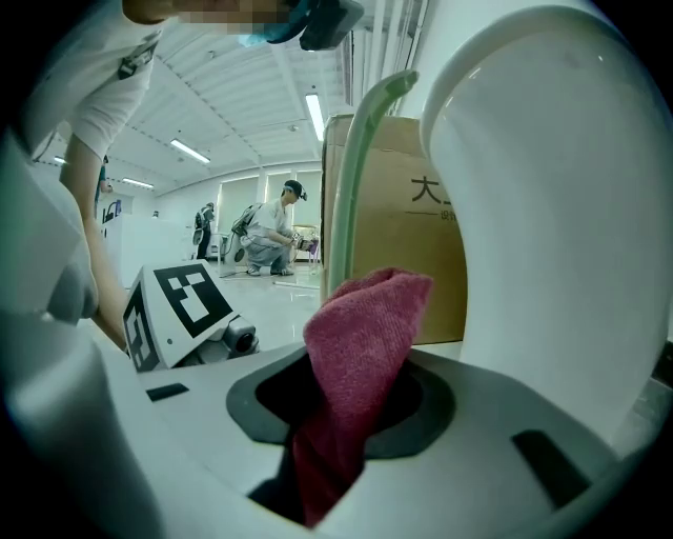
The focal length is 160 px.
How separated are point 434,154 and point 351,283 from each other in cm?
19.8

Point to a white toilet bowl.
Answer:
(547, 212)

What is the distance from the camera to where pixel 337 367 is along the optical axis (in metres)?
0.068

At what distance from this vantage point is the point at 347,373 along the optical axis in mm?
66

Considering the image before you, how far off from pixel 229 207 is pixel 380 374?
550.2 centimetres

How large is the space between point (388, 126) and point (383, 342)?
1.686 ft

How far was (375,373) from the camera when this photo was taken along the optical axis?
64mm

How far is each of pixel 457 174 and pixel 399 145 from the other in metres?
0.312

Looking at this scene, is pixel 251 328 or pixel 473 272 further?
pixel 473 272

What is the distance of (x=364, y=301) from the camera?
74mm

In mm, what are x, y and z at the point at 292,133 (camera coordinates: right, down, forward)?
(-1045, -2979, 2871)

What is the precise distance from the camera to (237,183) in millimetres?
4022

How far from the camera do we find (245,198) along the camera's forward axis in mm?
4026

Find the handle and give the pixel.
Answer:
[352, 180]

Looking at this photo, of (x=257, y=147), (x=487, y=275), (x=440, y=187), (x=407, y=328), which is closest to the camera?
(x=407, y=328)

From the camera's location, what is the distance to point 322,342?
0.073 metres

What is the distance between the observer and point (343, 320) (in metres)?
0.073

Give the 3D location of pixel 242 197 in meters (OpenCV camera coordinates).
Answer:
(-2.853, -2.023, 4.033)

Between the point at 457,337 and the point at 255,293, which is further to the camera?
the point at 255,293
